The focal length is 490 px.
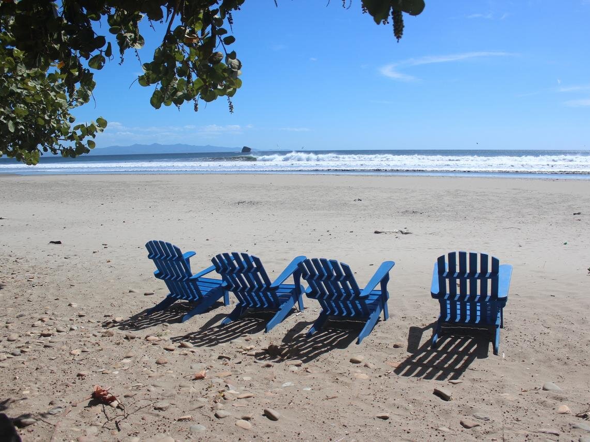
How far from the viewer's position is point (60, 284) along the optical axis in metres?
6.78

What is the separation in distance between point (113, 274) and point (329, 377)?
14.8ft

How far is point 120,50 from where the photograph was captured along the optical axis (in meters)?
3.17

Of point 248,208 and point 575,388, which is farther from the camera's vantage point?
point 248,208

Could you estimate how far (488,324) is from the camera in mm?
4587

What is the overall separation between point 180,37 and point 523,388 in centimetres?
344

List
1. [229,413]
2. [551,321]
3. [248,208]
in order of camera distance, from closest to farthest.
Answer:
[229,413], [551,321], [248,208]

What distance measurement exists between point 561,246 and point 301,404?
22.5 ft

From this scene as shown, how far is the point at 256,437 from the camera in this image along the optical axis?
3033mm

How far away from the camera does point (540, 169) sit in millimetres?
31595

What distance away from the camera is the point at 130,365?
13.5ft

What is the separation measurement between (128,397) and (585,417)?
10.2ft

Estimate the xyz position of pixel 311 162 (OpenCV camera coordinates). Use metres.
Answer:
(1.58, -5.72, 48.09)

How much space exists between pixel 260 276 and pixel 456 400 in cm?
345

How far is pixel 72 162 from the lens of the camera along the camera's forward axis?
212ft

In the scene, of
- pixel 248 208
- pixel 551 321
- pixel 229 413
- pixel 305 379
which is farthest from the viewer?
pixel 248 208

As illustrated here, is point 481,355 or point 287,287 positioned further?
point 287,287

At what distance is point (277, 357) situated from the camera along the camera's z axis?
436 cm

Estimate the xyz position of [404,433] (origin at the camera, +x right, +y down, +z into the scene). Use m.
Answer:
(0.69, 1.33, 3.06)

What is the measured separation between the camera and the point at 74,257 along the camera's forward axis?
332 inches

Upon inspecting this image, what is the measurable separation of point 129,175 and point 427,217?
24848 millimetres

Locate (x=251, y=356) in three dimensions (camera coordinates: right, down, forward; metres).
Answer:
(-0.39, 1.22, 4.38)
